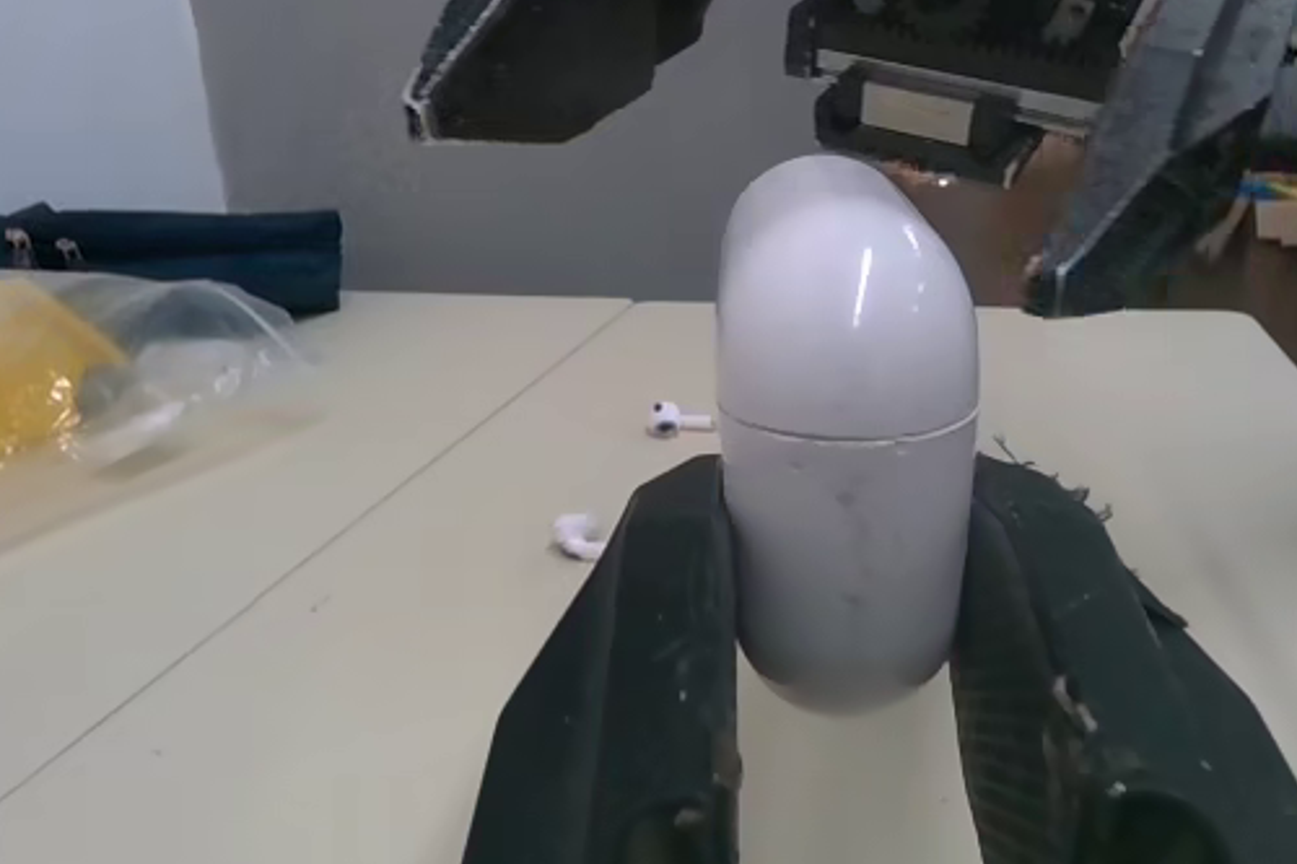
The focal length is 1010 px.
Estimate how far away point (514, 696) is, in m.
0.066
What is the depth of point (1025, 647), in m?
0.067
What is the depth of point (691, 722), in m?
0.062
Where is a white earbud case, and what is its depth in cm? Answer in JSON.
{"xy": [846, 455], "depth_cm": 7.5}
